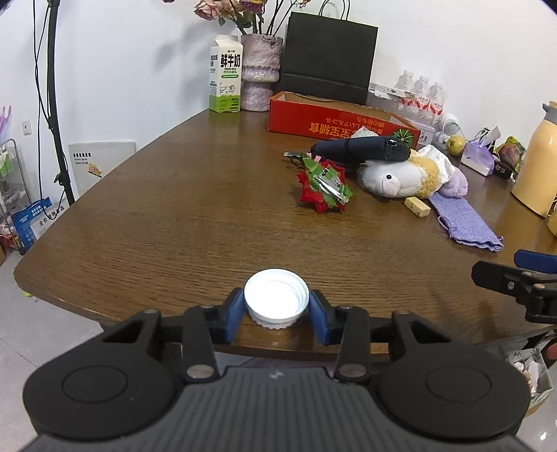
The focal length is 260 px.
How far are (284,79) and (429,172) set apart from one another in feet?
1.73

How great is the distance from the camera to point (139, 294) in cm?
16.3

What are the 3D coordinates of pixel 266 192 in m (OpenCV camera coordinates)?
(-0.012, -0.047, 0.300)

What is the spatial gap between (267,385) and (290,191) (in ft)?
0.88

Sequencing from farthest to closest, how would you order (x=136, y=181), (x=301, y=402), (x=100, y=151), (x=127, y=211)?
(x=100, y=151)
(x=136, y=181)
(x=127, y=211)
(x=301, y=402)

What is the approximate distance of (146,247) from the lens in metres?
0.20

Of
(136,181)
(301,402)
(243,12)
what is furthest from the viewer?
(243,12)

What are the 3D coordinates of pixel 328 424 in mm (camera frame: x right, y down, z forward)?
(11, 39, 42)

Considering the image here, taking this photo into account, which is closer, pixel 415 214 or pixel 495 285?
pixel 495 285

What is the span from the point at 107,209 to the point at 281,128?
386 millimetres

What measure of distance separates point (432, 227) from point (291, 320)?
0.23 metres

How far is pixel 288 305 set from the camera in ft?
0.49

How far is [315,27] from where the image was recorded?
553 mm

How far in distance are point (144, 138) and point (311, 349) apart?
1.02 metres

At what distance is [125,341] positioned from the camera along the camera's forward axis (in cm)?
7.6

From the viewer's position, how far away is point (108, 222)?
0.22 m

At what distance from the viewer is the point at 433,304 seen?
182 mm

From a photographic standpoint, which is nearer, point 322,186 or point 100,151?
point 322,186

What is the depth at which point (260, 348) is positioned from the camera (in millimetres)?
143

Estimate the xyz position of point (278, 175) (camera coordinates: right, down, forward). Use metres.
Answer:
(0.002, -0.075, 0.340)

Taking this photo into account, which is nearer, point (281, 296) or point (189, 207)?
point (281, 296)

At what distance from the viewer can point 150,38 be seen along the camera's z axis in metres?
0.65

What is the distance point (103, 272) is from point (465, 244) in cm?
38.1
